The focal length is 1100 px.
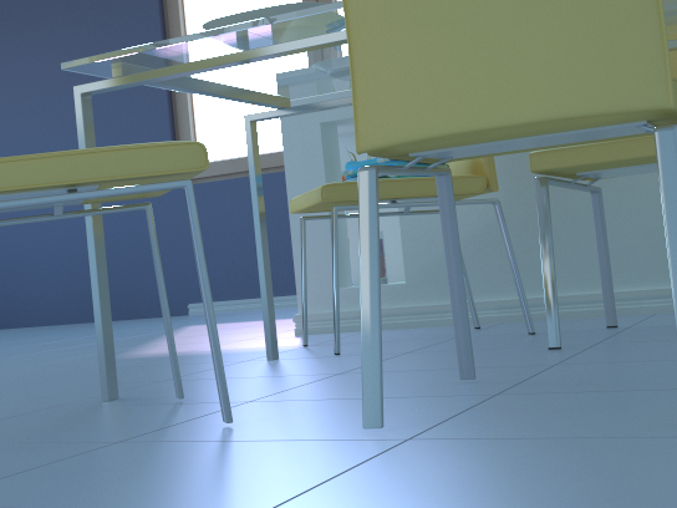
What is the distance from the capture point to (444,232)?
171cm

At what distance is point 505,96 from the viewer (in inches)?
49.7

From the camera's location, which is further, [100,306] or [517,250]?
[517,250]

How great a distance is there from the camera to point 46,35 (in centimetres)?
635

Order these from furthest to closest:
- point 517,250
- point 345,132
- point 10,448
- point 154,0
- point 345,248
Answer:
point 154,0 > point 345,132 > point 345,248 > point 517,250 > point 10,448

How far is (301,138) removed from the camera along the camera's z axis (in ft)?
10.8

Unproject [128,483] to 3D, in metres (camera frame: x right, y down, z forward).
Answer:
(-0.21, 0.23, 1.09)

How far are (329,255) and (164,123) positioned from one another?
3019 millimetres

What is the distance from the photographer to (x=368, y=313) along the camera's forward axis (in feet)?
4.32

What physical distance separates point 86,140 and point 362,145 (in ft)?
2.38

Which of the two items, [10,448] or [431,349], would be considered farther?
[431,349]

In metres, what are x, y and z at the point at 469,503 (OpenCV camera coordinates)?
(0.10, 0.20, 0.89)

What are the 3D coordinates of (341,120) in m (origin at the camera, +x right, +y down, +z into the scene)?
(0.01, -0.39, 3.26)

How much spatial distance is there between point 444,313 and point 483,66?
1.89 metres

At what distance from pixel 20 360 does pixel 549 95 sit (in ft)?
7.91

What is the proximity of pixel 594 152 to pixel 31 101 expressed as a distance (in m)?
4.94

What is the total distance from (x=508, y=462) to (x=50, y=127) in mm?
5700

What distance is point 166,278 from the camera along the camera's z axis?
19.9 feet

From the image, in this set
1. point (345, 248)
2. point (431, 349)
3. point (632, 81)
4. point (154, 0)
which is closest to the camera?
point (632, 81)

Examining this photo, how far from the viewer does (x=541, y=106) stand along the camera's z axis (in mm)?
1247

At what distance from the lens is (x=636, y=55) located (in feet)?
4.02

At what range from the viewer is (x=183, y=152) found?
1434 mm

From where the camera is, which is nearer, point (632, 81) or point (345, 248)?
point (632, 81)
